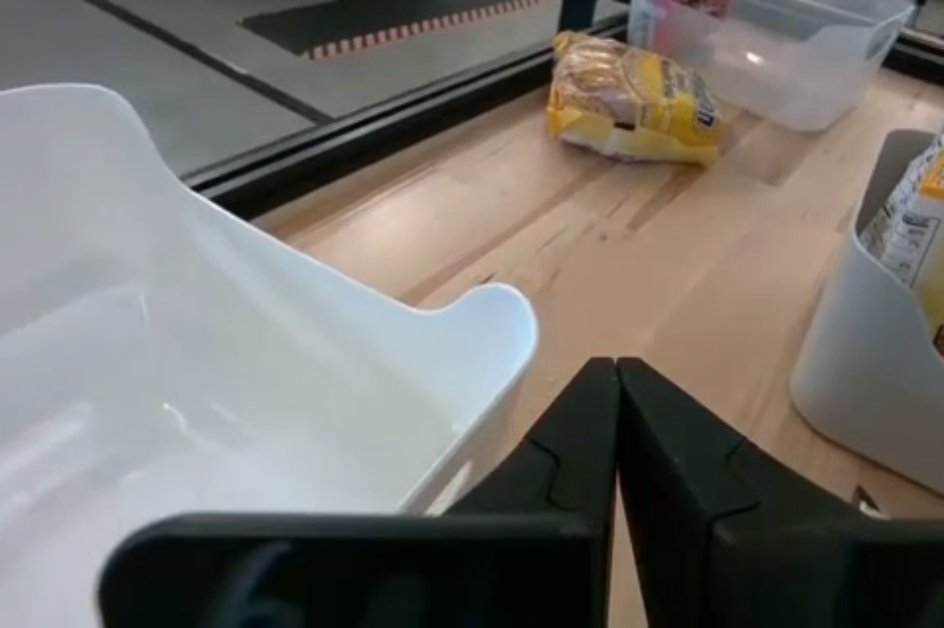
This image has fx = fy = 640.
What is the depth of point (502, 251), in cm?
30.7
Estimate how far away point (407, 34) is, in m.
3.004
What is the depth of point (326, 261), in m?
0.282
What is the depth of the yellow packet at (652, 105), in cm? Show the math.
True size ≈ 10.7 cm
Endpoints: (551, 86), (719, 118)
Apparent size = √((719 - 551)² + (118 - 86)²) = 171 px
Depth = focal length × true size / apparent size = 640 × 10.7 / 171 = 40.0 cm
